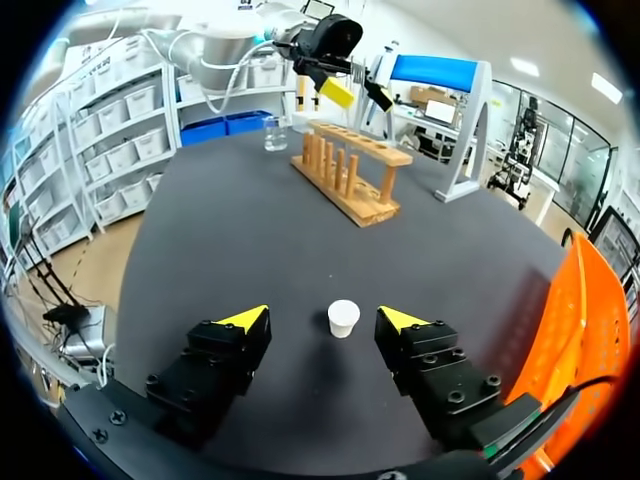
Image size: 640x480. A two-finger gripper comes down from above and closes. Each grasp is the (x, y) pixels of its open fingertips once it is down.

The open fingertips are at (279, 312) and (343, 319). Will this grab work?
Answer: No

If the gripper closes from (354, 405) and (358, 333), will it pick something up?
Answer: No

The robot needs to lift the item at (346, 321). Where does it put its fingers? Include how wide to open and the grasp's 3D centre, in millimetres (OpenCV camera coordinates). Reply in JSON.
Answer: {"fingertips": [[313, 324], [368, 326]], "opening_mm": 42, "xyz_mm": [12, 69, 147]}

